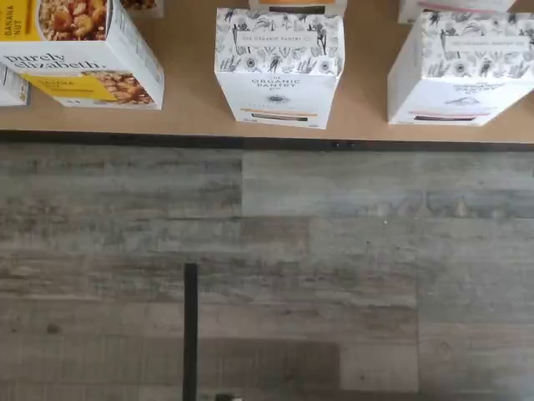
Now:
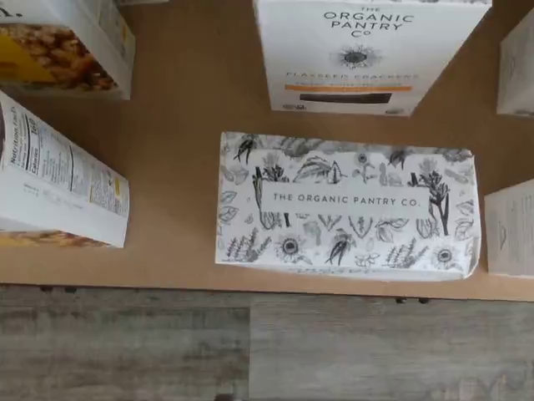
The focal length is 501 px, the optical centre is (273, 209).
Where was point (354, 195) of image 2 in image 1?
[281, 36]
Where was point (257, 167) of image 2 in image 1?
[234, 24]
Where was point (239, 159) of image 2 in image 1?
[225, 20]
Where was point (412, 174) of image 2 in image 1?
[309, 25]
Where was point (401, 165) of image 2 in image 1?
[304, 20]
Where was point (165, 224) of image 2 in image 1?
[187, 95]
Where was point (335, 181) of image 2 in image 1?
[272, 30]
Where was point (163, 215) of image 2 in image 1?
[185, 89]
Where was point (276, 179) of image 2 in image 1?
[244, 29]
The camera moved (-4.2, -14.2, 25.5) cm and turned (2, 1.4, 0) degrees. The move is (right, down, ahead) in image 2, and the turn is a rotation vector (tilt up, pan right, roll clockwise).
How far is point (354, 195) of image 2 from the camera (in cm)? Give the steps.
Match in image 1: (281, 36)
Lens distortion: small
Without the rotation = (281, 36) rotated by (-2, -1.4, 0) degrees = (269, 55)
Shift in y = 55 − 195 = -140 px
Pixels from centre = 55 − 209 = -154 px
Depth = (focal length × move down − pixels from centre × move ahead) ÷ shift = (501 × (-14.2) − (-154) × 25.5) ÷ (-140) = (-7114.2 − (-3927)) ÷ (-140) = -3187.2 ÷ (-140) = 22.8 cm
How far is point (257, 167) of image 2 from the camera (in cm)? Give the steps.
Match in image 1: (234, 24)
Lens distortion: small
Without the rotation = (234, 24) rotated by (-2, -1.4, 0) degrees = (222, 43)
Shift in y = 43 − 167 = -124 px
Pixels from centre = 43 − 209 = -166 px
Depth = (focal length × move down − pixels from centre × move ahead) ÷ shift = (501 × (-14.2) − (-166) × 25.5) ÷ (-124) = (-7114.2 − (-4233)) ÷ (-124) = -2881.2 ÷ (-124) = 23.2 cm
